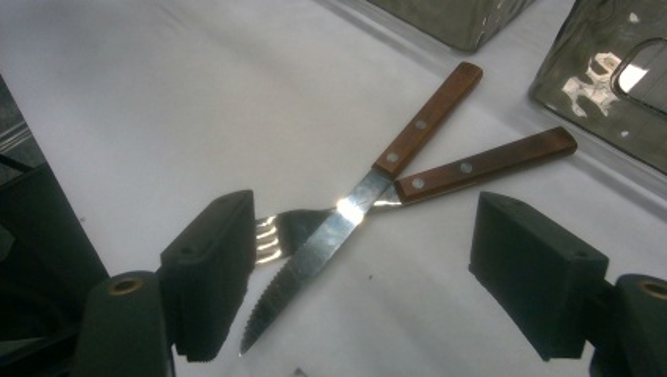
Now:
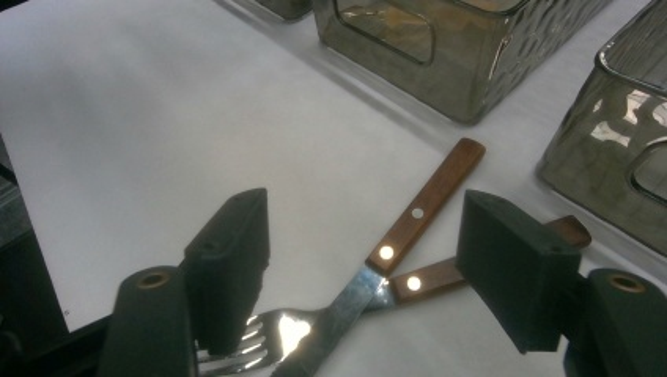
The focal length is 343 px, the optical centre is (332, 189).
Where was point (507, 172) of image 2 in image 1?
[502, 93]
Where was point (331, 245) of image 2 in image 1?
[338, 157]
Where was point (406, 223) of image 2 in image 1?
[410, 134]
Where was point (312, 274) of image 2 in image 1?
[321, 181]
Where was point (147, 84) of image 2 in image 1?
[146, 14]
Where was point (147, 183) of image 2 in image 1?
[154, 105]
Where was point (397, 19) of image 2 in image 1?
out of view
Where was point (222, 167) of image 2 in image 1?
[229, 90]
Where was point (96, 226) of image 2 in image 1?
[105, 145]
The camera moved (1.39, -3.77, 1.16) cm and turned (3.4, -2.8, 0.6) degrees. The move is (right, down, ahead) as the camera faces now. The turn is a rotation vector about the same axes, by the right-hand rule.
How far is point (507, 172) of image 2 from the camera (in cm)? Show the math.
In image 1: (502, 93)
Lens distortion: small
With the camera's turn undone = (502, 93) rotated by (-3.4, 2.8, -0.6) degrees = (520, 111)
Parallax in y = 111 - 172 = -61 px
Pixels from centre = 111 - 189 = -78 px
Depth = (focal length * move down - pixels from centre * move ahead) / parallax = (343 * (-3.77) - (-78) * 1.16) / (-61) = (-1293.11 - (-90.48)) / (-61) = -1202.63 / (-61) = 19.7 cm
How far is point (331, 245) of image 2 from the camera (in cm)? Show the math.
In image 1: (338, 157)
Lens distortion: small
With the camera's turn undone = (338, 157) rotated by (-3.4, 2.8, -0.6) degrees = (355, 177)
Parallax in y = 177 - 245 = -68 px
Pixels from centre = 177 - 189 = -12 px
Depth = (focal length * move down - pixels from centre * move ahead) / parallax = (343 * (-3.77) - (-12) * 1.16) / (-68) = (-1293.11 - (-13.92)) / (-68) = -1279.19 / (-68) = 18.8 cm
